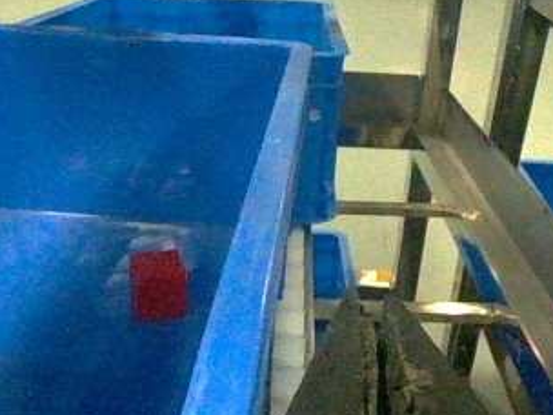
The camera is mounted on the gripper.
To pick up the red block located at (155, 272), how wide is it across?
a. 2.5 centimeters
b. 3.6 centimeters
b. 3.6 centimeters

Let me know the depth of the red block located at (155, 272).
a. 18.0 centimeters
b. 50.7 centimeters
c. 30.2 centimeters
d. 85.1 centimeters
b. 50.7 centimeters

